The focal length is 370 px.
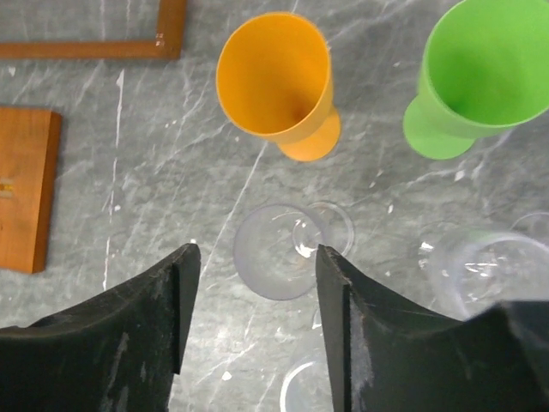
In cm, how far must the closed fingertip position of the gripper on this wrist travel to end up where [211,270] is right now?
29.8

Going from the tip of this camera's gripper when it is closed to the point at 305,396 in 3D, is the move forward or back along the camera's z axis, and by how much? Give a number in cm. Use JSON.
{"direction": "forward", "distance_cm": 8.1}

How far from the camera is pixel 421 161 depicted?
38.4 centimetres

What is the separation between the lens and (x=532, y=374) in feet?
0.10

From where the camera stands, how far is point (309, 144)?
0.41 metres

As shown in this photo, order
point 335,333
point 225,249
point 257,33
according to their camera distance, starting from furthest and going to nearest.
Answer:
point 225,249, point 257,33, point 335,333

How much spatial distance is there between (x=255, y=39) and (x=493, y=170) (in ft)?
0.87

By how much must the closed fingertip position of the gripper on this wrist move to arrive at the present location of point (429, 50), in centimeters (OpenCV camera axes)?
(10.3, -11.5, 8.2)

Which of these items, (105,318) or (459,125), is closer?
(105,318)

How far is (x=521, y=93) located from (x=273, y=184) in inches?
9.82

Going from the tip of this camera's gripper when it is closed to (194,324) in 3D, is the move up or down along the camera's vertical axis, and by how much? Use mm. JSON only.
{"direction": "down", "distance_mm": 122}

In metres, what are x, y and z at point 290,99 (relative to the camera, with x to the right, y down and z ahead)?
(0.014, -0.097, 0.340)

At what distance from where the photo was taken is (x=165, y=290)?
0.10 metres

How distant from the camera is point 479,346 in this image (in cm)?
3.7

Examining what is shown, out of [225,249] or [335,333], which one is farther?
[225,249]

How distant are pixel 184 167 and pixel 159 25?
16.2cm

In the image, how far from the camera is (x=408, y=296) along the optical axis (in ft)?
1.26

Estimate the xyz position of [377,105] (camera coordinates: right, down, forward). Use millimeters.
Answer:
(109, -107, 396)

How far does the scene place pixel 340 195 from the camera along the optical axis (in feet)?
1.32

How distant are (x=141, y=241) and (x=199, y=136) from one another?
14.8 centimetres

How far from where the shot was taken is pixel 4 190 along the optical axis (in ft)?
1.58

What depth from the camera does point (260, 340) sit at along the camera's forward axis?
16.45 inches

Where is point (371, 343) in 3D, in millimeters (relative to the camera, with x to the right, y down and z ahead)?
(17, 24, 64)

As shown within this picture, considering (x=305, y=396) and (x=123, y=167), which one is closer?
(x=305, y=396)

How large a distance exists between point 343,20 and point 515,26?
219 millimetres

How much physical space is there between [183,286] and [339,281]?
50 mm

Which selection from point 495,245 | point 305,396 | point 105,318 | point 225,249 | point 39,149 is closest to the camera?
point 105,318
